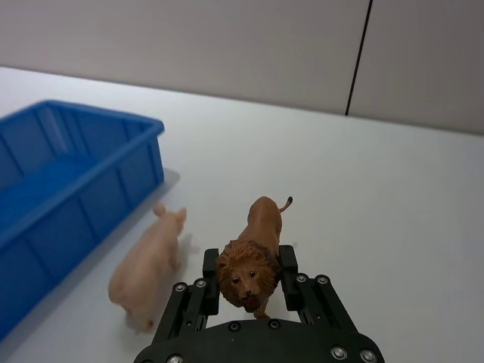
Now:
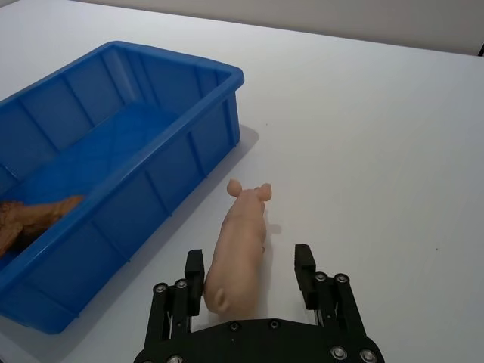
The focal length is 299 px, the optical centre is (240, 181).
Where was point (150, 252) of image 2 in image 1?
[80, 275]
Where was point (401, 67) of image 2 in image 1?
[292, 122]
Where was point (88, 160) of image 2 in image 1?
[17, 204]
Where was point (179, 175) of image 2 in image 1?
[109, 205]
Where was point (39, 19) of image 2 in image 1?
out of view
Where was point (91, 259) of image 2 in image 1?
[22, 279]
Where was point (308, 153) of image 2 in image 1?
[221, 187]
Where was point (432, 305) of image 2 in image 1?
hidden
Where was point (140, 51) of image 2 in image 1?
[73, 108]
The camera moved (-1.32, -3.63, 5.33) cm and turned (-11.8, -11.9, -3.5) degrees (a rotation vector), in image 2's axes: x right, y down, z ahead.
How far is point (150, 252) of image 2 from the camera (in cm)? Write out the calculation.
Match in image 1: (80, 275)
Lens distortion: small
Corrected for the turn = (80, 275) rotated by (11.8, 11.9, 3.5) degrees = (154, 199)
Parallax in y = 199 - 252 = -53 px
Pixels from centre = 199 - 181 = 18 px
Depth = (focal length · move down - pixels from centre · move ahead) / parallax = (299 · (-3.63) - 18 · 5.33) / (-53) = (-1085.37 - 95.94) / (-53) = -1181.31 / (-53) = 22.3 cm
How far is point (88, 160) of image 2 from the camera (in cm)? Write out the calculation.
Match in image 1: (17, 204)
Lens distortion: small
Corrected for the turn = (17, 204) rotated by (11.8, 11.9, 3.5) degrees = (101, 132)
Parallax in y = 132 - 160 = -28 px
Pixels from centre = 132 - 181 = -49 px
Depth = (focal length · move down - pixels from centre · move ahead) / parallax = (299 · (-3.63) - (-49) · 5.33) / (-28) = (-1085.37 - (-261.17)) / (-28) = -824.2 / (-28) = 29.4 cm
